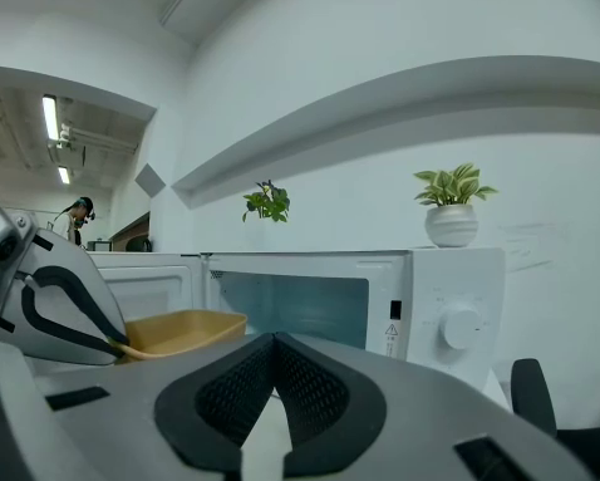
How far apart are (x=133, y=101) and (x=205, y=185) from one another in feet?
3.12

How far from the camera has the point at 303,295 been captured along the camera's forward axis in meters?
0.54

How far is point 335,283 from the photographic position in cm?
50.1

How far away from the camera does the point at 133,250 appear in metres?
1.10

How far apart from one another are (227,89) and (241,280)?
3.355ft

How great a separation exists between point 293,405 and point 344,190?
0.64m

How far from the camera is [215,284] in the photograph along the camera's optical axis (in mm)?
346

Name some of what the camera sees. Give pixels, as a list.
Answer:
- container [181, 329]

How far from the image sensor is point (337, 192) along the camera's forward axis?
0.66 m

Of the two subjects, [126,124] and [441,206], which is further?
[126,124]

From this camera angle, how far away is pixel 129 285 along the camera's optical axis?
0.725ft

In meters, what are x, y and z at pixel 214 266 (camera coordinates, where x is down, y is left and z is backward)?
(0.050, 0.159, -0.326)

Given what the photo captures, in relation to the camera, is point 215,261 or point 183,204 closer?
point 215,261

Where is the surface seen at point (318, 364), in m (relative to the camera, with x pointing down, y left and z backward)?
(0.049, -0.008, -0.068)

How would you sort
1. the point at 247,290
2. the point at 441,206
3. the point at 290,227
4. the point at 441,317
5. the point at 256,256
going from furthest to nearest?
the point at 290,227 → the point at 247,290 → the point at 256,256 → the point at 441,206 → the point at 441,317

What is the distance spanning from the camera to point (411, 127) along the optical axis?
0.53 meters

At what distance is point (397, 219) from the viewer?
0.55 metres

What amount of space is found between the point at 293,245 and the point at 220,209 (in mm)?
545
